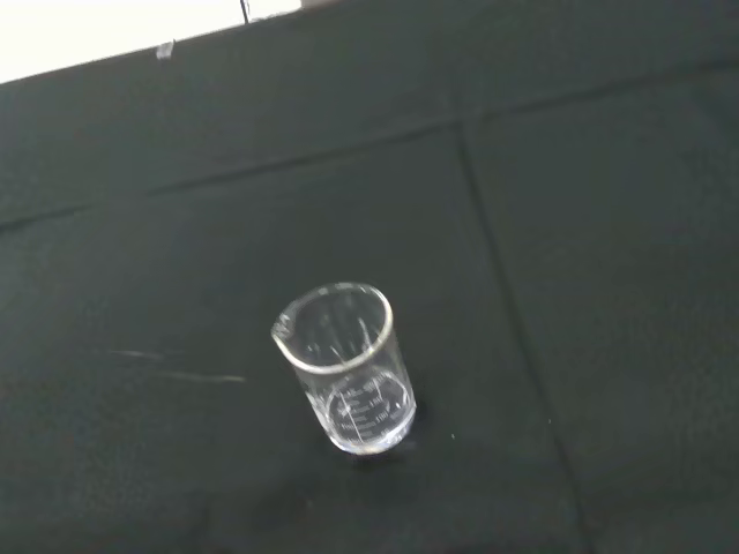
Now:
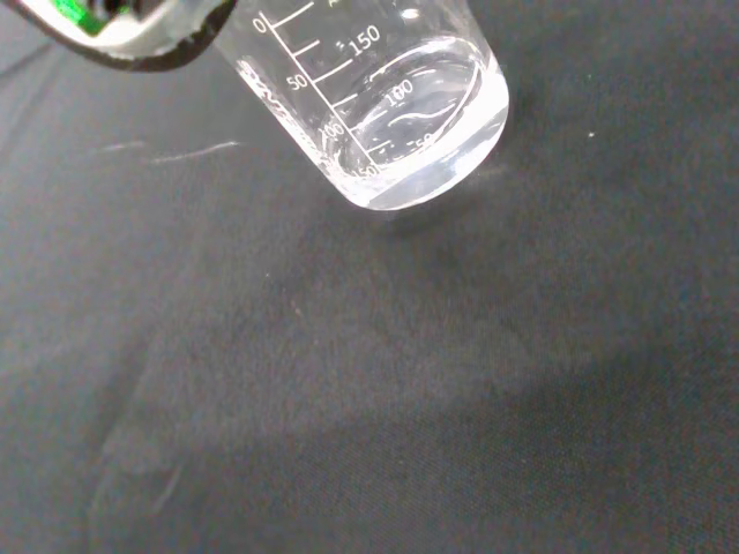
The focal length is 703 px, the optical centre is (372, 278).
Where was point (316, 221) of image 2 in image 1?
[314, 450]
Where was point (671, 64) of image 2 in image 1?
[486, 408]
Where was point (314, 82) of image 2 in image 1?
[346, 407]
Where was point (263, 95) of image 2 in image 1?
[319, 407]
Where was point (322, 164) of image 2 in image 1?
[330, 431]
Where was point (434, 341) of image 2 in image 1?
[390, 531]
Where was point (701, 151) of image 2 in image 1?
[498, 457]
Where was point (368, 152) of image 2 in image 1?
[359, 433]
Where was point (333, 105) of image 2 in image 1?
[350, 415]
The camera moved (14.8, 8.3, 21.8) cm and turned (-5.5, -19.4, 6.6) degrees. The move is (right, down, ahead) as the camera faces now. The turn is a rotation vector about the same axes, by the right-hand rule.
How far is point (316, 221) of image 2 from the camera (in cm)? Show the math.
In image 1: (314, 450)
Lens distortion: small
Corrected for the turn = (314, 450) rotated by (5.5, 19.4, -6.6) degrees = (572, 376)
Parallax in x = 572 - 316 = 256 px
Pixels from centre = 572 - 372 = 200 px
Depth = (focal length * move right - pixels from centre * move ahead) / parallax = (703 * 14.8 - 200 * 21.8) / 256 = (10404.4 - 4360) / 256 = 6044.4 / 256 = 23.6 cm
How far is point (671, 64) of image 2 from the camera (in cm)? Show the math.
In image 1: (486, 408)
Lens distortion: small
Corrected for the turn = (486, 408) rotated by (5.5, 19.4, -6.6) degrees = (764, 320)
Parallax in y = 320 - 64 = 256 px
Pixels from centre = 320 - 278 = 42 px
Depth = (focal length * move down - pixels from centre * move ahead) / parallax = (703 * 8.3 - 42 * 21.8) / 256 = (5834.9 - 915.6) / 256 = 4919.3 / 256 = 19.2 cm
